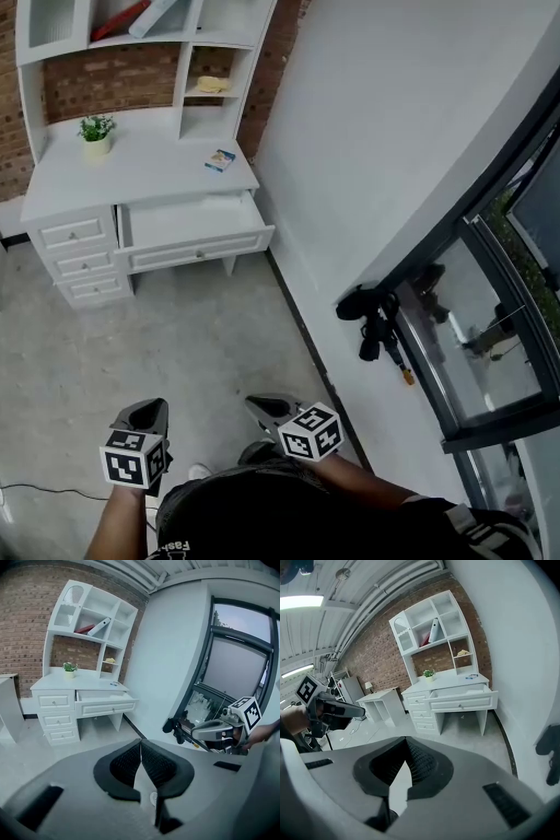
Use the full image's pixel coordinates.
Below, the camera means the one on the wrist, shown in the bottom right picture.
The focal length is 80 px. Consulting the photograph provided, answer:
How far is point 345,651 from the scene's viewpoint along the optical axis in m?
1.966

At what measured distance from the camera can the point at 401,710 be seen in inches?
76.69

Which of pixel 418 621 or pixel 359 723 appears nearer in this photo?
pixel 418 621

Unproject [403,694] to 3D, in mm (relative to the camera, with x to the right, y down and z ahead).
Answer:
(-228, -71, 1109)

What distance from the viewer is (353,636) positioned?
146.4 centimetres

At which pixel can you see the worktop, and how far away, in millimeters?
(452, 683), 860 millimeters

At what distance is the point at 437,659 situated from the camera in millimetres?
1358

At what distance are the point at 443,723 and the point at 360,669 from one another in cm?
278.7

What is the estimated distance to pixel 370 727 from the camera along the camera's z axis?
189.3 cm

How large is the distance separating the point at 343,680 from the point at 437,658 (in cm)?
269.9

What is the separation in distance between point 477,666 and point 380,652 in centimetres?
192.9

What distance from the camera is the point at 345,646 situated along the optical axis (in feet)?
5.401

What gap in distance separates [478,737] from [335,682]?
3.962m

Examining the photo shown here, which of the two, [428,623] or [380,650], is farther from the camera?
[380,650]

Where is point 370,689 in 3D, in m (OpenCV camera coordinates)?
(-1.481, -0.318, 2.187)

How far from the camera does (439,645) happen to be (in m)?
1.231

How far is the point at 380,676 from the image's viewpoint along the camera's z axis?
1.968 metres

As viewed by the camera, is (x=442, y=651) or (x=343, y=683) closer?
(x=442, y=651)
